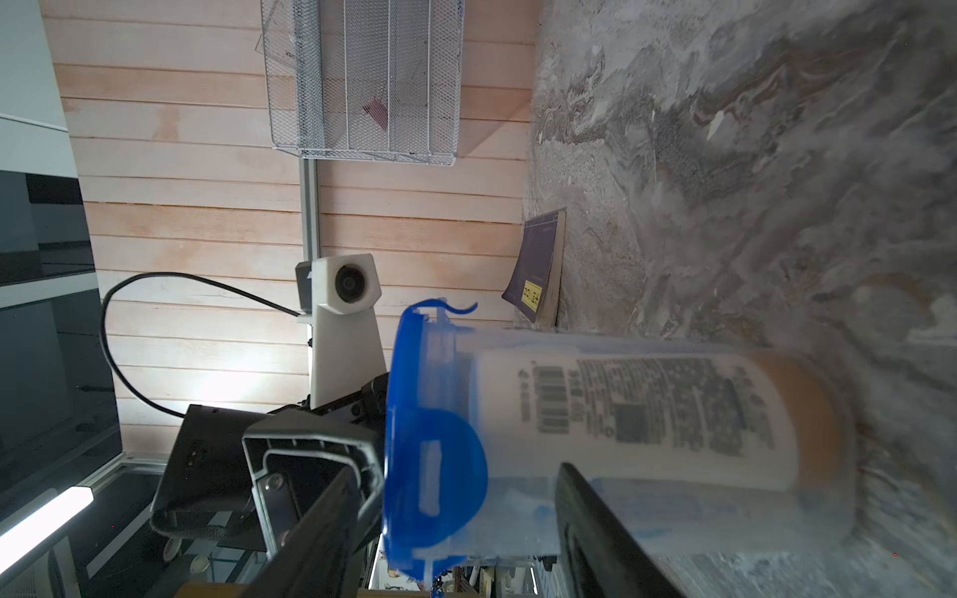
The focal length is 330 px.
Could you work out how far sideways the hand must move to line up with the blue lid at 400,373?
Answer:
1.9 centimeters left.
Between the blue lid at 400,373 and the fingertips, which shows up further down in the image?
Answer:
The fingertips.
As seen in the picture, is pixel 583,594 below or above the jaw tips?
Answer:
Below.
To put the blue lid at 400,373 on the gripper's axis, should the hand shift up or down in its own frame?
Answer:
Up.
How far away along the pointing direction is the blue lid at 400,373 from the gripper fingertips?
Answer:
1.8 centimeters.
